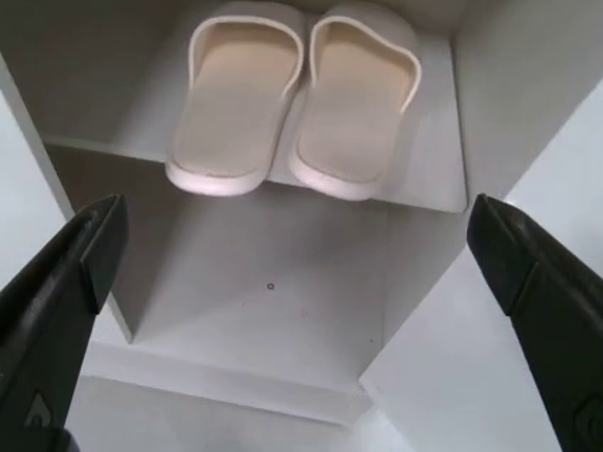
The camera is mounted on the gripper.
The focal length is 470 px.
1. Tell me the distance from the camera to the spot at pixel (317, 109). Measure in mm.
323 millimeters.
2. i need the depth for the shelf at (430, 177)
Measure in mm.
326 millimeters.
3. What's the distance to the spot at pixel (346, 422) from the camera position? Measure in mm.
518 millimeters.
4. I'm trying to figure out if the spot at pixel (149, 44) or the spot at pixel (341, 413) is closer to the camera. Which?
The spot at pixel (149, 44).
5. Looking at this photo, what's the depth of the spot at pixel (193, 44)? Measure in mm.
332 millimeters.
